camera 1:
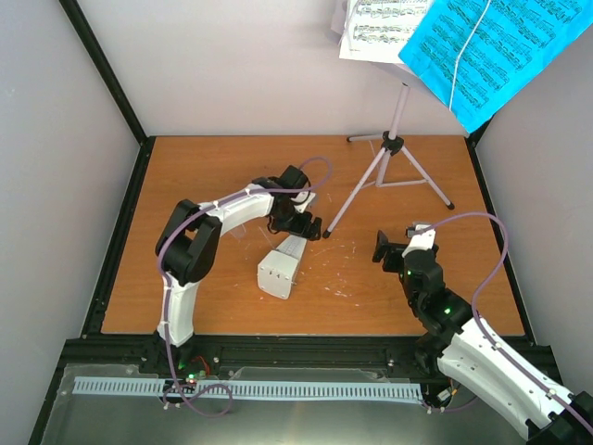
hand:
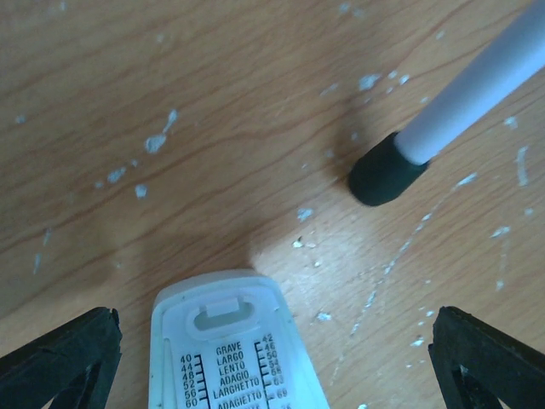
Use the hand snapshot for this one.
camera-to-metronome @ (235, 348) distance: 9.5 cm
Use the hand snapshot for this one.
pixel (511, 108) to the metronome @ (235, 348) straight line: 15.9 cm
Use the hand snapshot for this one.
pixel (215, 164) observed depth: 11.5 cm
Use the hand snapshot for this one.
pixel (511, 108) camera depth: 15.2 cm
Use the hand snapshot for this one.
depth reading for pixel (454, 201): 15.2 cm
